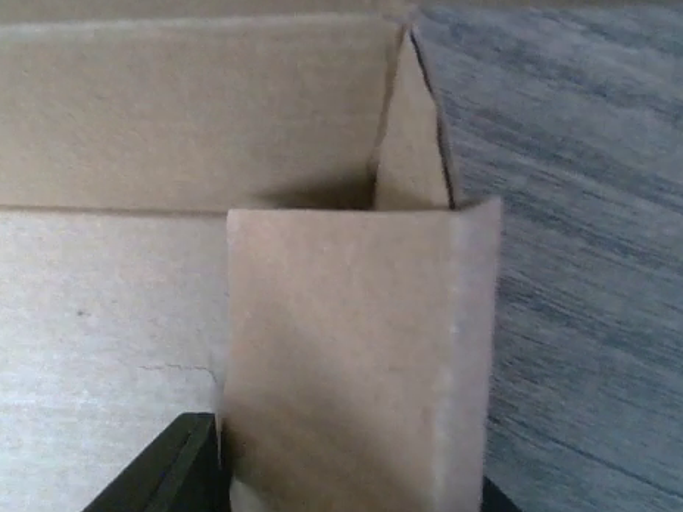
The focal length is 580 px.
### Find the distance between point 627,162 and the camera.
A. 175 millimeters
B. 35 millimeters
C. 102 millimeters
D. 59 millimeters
C

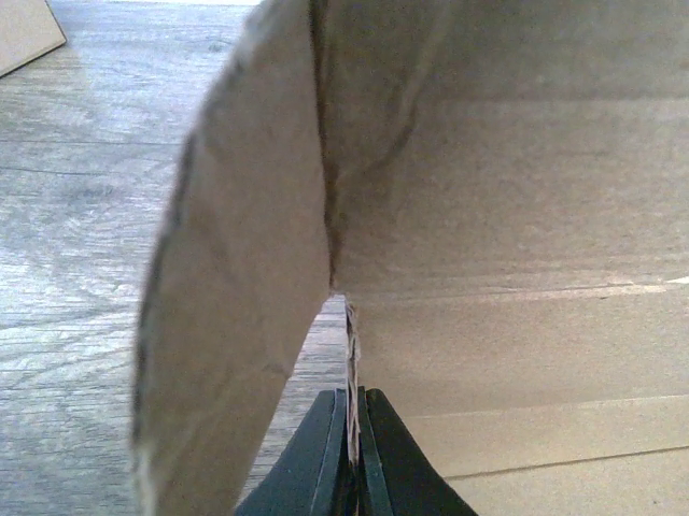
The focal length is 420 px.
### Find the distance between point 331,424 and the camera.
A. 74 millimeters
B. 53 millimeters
A

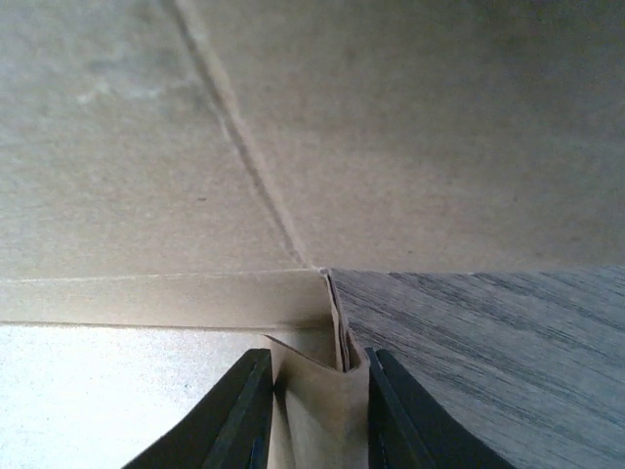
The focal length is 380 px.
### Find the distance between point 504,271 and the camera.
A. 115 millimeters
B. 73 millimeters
A

